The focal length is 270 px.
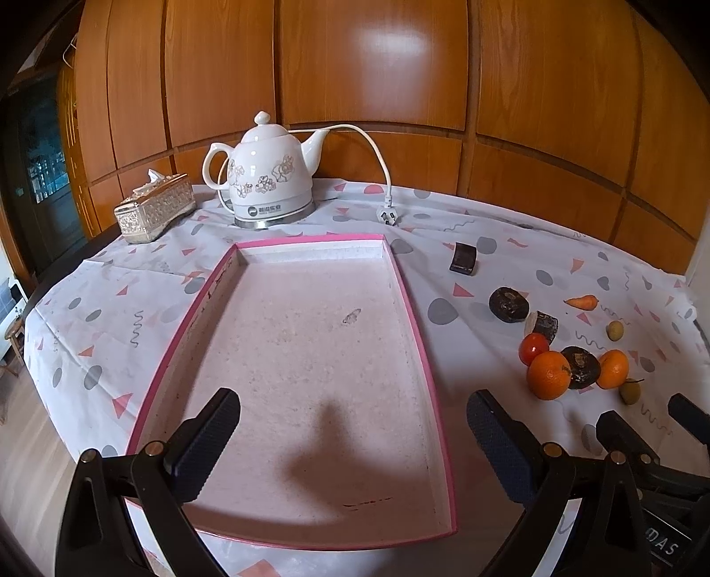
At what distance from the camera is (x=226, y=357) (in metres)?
0.208

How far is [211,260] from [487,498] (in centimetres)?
39.7

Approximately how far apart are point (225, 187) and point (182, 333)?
0.327 metres

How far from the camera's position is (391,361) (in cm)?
20.6

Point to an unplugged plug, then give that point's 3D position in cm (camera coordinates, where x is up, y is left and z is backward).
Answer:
(387,216), at (14.5, -5.5, -41.0)

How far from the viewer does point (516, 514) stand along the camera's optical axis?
0.356ft

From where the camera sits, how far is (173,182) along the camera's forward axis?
451mm

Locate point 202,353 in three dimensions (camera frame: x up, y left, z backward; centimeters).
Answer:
(-3.9, 13.0, -20.9)

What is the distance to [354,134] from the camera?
1.492 ft

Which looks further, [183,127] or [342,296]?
[183,127]

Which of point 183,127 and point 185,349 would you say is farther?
point 183,127

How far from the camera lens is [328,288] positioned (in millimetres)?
279

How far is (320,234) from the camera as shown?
366 millimetres

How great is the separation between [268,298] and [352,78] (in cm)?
44.7

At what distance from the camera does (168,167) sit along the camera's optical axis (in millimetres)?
589

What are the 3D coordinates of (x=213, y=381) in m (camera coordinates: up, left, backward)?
(-0.057, 0.108, -0.188)

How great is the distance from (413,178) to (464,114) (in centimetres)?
17.0

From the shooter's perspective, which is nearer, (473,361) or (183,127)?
(473,361)
